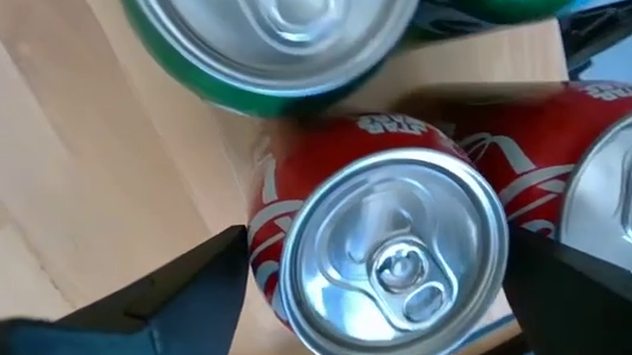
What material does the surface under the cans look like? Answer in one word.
Wood
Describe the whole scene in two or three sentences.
Several drink cans stand on a pale wooden surface, seen from above. A red can with white markings is between two dark gripper fingers, with another red can to its right and a green can behind it. The silver tops of the cans are visible, and the pull tab on the can between the fingers is clear to see.
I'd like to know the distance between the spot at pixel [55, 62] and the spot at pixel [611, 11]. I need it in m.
0.331
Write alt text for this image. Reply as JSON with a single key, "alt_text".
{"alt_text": "Close-up from above of red and green drink cans on a light wooden surface, with dark gripper fingers on either side of a red can."}
